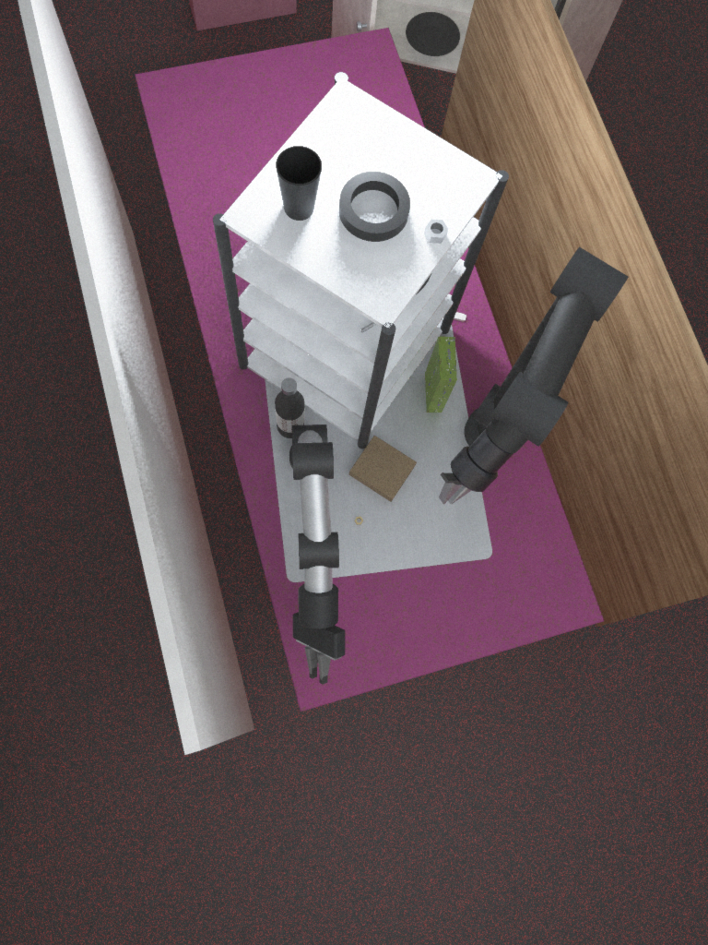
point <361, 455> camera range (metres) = 1.7
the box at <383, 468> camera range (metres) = 1.7
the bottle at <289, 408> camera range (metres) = 1.6
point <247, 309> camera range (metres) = 1.5
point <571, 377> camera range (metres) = 2.1
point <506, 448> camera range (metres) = 1.3
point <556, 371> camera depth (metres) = 1.3
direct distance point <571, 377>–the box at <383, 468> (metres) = 0.7
